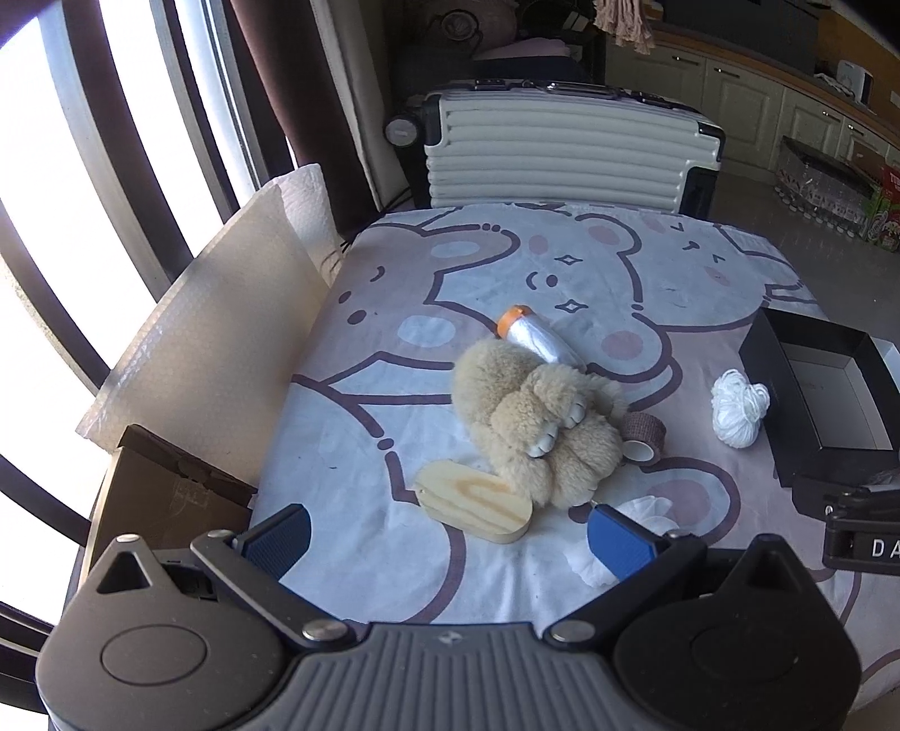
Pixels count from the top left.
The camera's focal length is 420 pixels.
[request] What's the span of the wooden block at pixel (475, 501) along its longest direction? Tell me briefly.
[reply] 94 millimeters.
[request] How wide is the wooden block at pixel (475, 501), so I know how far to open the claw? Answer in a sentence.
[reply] I'd estimate 48 millimeters.
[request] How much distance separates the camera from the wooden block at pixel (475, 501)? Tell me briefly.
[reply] Around 310 millimeters.
